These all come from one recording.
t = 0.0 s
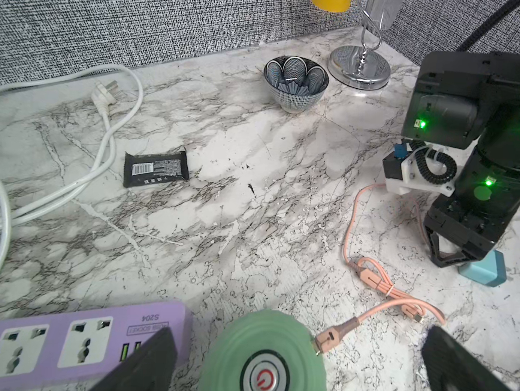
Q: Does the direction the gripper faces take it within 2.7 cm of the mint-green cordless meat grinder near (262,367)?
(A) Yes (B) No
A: B
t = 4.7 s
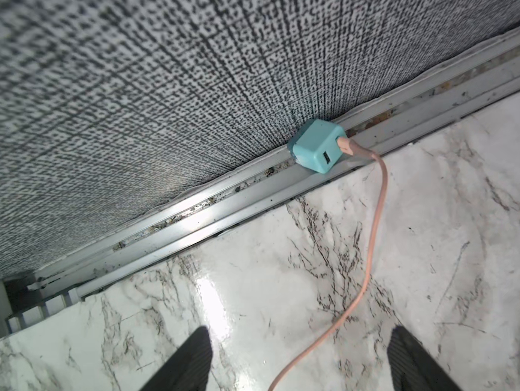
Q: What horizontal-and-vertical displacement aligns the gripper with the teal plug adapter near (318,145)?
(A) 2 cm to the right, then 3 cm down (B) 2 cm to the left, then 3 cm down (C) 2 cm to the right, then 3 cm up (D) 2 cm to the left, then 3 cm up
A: C
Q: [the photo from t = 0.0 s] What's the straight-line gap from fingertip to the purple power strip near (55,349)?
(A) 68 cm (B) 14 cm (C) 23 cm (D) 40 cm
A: C
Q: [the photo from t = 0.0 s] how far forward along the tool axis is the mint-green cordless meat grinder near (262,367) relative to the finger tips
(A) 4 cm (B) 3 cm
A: B
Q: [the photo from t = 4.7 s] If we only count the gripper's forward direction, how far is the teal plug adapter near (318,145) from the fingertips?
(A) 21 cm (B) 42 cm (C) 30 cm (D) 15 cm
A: D
